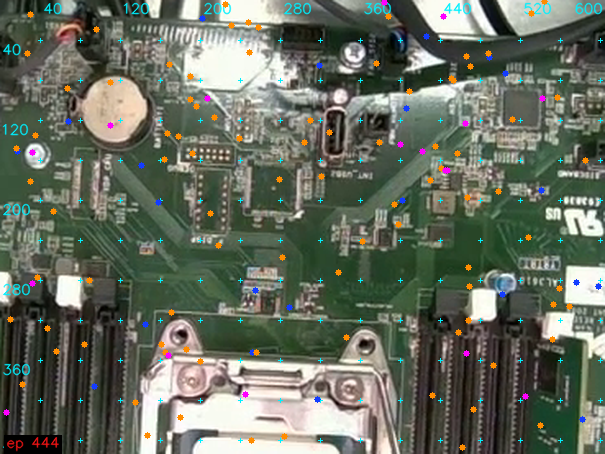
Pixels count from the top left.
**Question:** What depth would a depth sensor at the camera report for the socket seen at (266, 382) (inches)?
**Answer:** 7.4 inches.

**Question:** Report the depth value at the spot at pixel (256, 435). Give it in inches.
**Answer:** 7.3 inches.

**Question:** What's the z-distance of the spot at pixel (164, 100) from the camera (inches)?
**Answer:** 7.8 inches.

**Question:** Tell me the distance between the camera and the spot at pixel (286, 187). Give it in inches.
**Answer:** 7.8 inches.

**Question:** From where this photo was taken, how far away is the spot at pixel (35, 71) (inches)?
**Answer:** 7.7 inches.

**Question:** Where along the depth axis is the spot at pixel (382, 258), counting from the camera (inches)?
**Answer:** 7.8 inches.

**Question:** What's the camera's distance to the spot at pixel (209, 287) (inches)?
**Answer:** 7.6 inches.

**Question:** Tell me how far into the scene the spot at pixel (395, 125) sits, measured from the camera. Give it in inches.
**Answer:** 8.0 inches.

